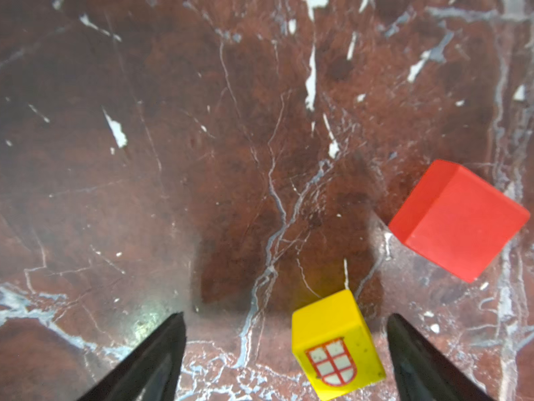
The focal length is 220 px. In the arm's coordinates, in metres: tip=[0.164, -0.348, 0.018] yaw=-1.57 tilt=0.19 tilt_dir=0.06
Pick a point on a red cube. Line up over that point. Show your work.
Red cube: pixel (457, 220)
Spot straight below the gripper: (285, 329)
Gap right in the picture ~ 0.057 m
Gap up in the picture ~ 0.048 m
Picture right, in the arm's axes = (cos(yaw), sin(yaw)) = (cos(-1.57), sin(-1.57)) = (0.001, -1.000)
Picture up, in the arm's axes = (-sin(yaw), cos(yaw)) = (1.000, 0.001)
Move = gap right * picture right + gap up * picture up = 0.057 * (0.001, -1.000) + 0.048 * (1.000, 0.001) = (0.048, -0.057) m
Target = tip + move = (0.164, -0.348) + (0.048, -0.057) = (0.212, -0.405) m
Distance to move = sqrt(0.048**2 + (-0.057)**2) = 0.075 m
Lined up before the move (within 0.02 m)? 0.075 >= 0.02, so no
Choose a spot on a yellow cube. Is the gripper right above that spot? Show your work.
Yellow cube: pixel (332, 346)
Spot straight below the gripper: (285, 329)
Gap right in the picture ~ 0.018 m
Gap up in the picture ~ 0.001 m
Picture right, in the arm's axes = (cos(yaw), sin(yaw)) = (cos(-1.57), sin(-1.57)) = (0.001, -1.000)
Picture up, in the arm's axes = (-sin(yaw), cos(yaw)) = (1.000, 0.001)
Move = gap right * picture right + gap up * picture up = 0.018 * (0.001, -1.000) + 0.001 * (1.000, 0.001) = (0.001, -0.018) m
Target = tip + move = (0.164, -0.348) + (0.001, -0.018) = (0.165, -0.366) m
Distance to move = sqrt(0.001**2 + (-0.018)**2) = 0.018 m
Lined up (within 0.02 m)? 0.018 < 0.02, so yes
